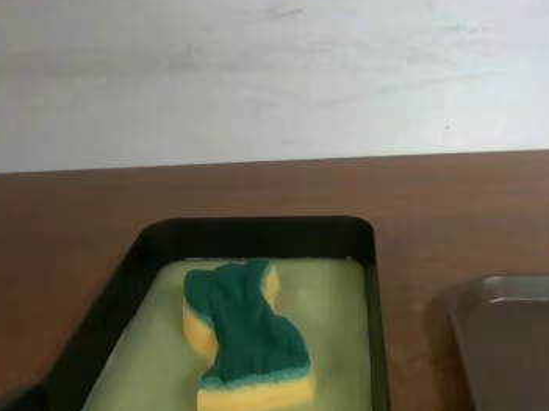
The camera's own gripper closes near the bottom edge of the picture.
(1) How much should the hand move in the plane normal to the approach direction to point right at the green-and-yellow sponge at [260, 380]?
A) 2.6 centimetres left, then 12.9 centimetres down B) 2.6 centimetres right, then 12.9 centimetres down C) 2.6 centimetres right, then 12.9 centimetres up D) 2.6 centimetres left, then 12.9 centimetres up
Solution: A
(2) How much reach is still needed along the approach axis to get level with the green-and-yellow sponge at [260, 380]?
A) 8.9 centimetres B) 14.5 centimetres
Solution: B
